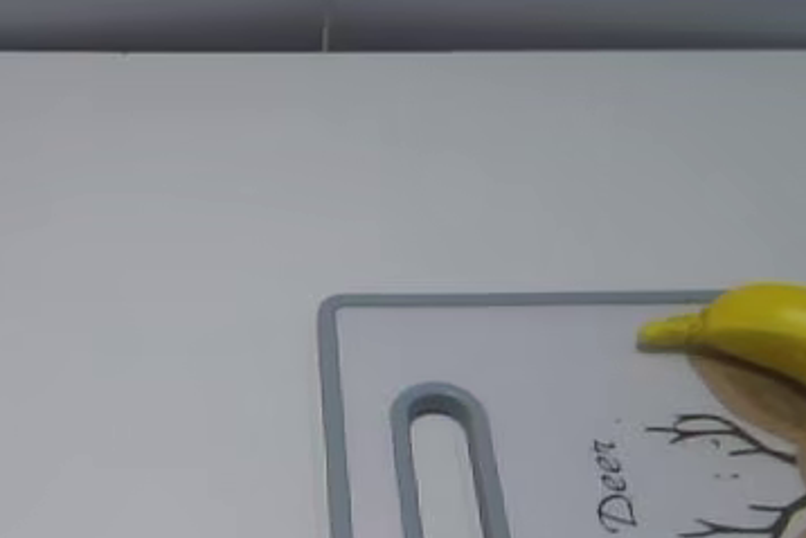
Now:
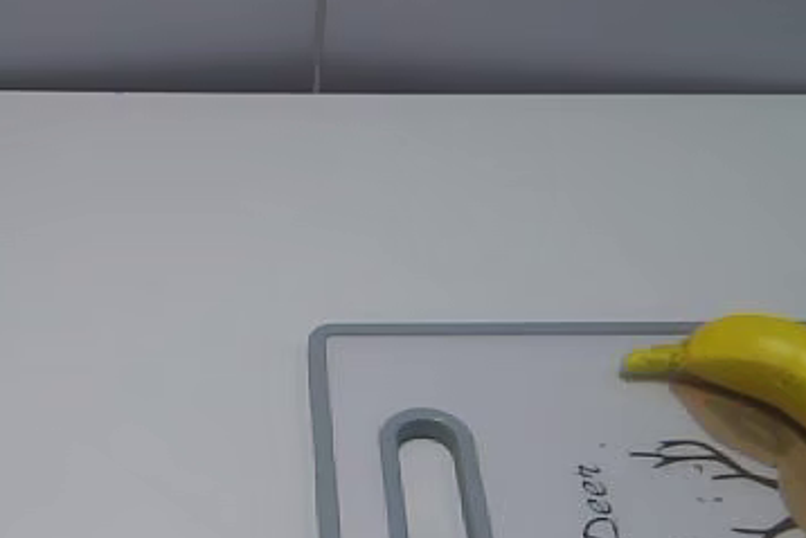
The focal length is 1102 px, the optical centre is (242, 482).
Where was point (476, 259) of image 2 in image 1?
[489, 227]
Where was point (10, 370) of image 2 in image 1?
[16, 345]
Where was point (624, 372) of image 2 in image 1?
[641, 344]
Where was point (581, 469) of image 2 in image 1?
[596, 444]
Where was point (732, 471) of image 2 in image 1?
[750, 446]
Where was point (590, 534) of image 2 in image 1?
[605, 512]
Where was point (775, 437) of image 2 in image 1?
[794, 411]
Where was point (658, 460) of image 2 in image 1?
[674, 435]
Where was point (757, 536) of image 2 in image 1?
[774, 514]
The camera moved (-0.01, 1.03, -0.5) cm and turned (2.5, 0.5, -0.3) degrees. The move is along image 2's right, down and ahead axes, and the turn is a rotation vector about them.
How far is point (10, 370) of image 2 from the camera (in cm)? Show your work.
Same point in image 1: (16, 345)
Lens distortion: small
With the camera's turn undone = (16, 345) rotated by (-2.5, -0.5, 0.3) degrees = (8, 392)
Shift in y = 392 - 370 = 22 px
Pixels from centre = 392 - 482 = -90 px
Depth = (focal length · move down - pixels from centre · move ahead) / shift = (1102 · 1.03 - (-90) · (-0.5)) / 22 = (1135.06 - 45) / 22 = 1090.06 / 22 = 49.5 cm
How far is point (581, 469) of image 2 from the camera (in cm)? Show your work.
Same point in image 1: (596, 444)
Lens distortion: small
With the camera's turn undone = (596, 444) rotated by (-2.5, -0.5, 0.3) degrees = (585, 494)
Shift in y = 494 - 469 = 25 px
Pixels from centre = 494 - 482 = 12 px
Depth = (focal length · move down - pixels from centre · move ahead) / shift = (1102 · 1.03 - 12 · (-0.5)) / 25 = (1135.06 - (-6)) / 25 = 1141.06 / 25 = 45.6 cm
